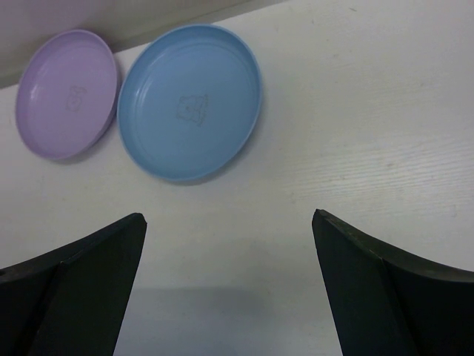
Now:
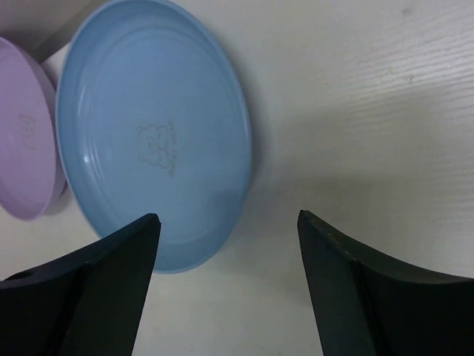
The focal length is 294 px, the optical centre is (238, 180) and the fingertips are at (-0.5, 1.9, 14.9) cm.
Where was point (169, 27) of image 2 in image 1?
[223, 47]
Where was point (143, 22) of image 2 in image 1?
[207, 40]
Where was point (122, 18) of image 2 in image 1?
[194, 36]
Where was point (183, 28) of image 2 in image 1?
[232, 49]
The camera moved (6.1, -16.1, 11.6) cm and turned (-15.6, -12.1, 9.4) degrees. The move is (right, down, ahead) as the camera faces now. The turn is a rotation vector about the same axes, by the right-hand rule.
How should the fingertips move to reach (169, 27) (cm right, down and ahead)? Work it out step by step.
In image 1: (223, 47)
Lens distortion: small
With the camera's turn undone = (223, 47) rotated by (15.6, 12.1, -9.4) degrees = (255, -67)
Disparity in y = -67 - 27 = -94 px
Pixels from centre = -67 - 180 = -247 px
Depth = (focal length * move down - pixels from centre * move ahead) / disparity = (294 * (-16.1) - (-247) * 11.6) / (-94) = (-4733.4 - (-2865.2)) / (-94) = -1868.2 / (-94) = 19.9 cm
Right of the camera = (x - centre x) * depth / focal length = (169 - 238) * 19.9 / 294 = -4.7 cm
Down from the camera = (y - centre y) * depth / focal length = (27 - 180) * 19.9 / 294 = -10.4 cm
From the fingertips = (right, down, depth) - fingertips = (-4.7, -10.4, 19.9) - (-0.5, 1.9, 14.9) = (-4.2, -12.3, 5.0) cm
Would the fingertips close on that exact spot? no
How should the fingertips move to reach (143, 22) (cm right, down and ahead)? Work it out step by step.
In image 1: (207, 40)
Lens distortion: small
With the camera's turn undone = (207, 40) rotated by (15.6, 12.1, -9.4) degrees = (235, -70)
Disparity in x = 235 - 143 = 92 px
Pixels from centre = 235 - 238 = -3 px
Depth = (focal length * move right - pixels from centre * move ahead) / disparity = (294 * 6.1 - (-3) * 11.6) / 92 = (1793.4 - (-34.8)) / 92 = 1828.2 / 92 = 19.9 cm
Right of the camera = (x - centre x) * depth / focal length = (143 - 238) * 19.9 / 294 = -6.4 cm
Down from the camera = (y - centre y) * depth / focal length = (22 - 180) * 19.9 / 294 = -10.7 cm
From the fingertips = (right, down, depth) - fingertips = (-6.4, -10.7, 19.9) - (-0.5, 1.9, 14.9) = (-5.9, -12.6, 5.0) cm
Would the fingertips close on that exact spot? no
